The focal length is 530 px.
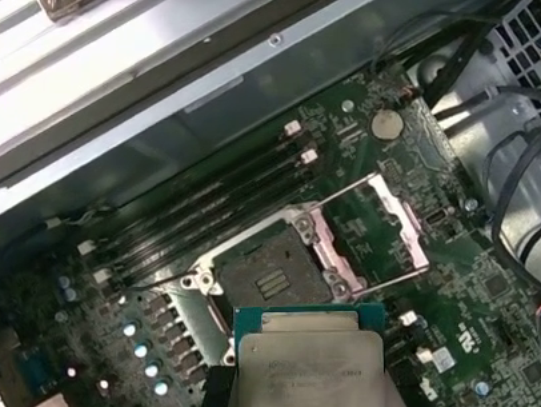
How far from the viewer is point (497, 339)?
0.331 metres

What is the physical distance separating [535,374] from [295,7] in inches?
10.80

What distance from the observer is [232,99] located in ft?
0.857

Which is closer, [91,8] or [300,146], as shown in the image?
[300,146]

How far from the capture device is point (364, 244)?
0.337 m

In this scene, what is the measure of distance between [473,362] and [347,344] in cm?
21.2

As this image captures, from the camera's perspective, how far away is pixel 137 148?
0.257 metres

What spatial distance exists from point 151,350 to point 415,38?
0.262 metres

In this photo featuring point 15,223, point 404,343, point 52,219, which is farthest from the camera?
point 404,343

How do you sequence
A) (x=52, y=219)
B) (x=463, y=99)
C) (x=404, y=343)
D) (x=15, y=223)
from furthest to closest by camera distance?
(x=463, y=99), (x=404, y=343), (x=52, y=219), (x=15, y=223)

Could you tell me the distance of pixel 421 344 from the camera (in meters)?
0.329

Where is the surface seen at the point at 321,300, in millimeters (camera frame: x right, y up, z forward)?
(32, -60, 331)

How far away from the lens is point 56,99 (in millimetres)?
372

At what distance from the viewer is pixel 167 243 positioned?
1.116 feet

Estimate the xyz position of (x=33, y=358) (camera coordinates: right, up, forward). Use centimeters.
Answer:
(-14.9, -9.7, 33.7)

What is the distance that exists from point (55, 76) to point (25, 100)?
27 mm

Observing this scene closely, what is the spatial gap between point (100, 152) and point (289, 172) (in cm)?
16.0

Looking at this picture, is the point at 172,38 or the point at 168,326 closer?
the point at 168,326

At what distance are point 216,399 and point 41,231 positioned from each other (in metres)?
0.202

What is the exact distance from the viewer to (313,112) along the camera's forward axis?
0.342m

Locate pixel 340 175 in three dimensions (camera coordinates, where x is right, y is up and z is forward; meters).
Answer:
(0.045, 0.018, 0.339)

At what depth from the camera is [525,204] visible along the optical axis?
0.347m

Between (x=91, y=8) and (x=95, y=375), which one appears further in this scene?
(x=91, y=8)
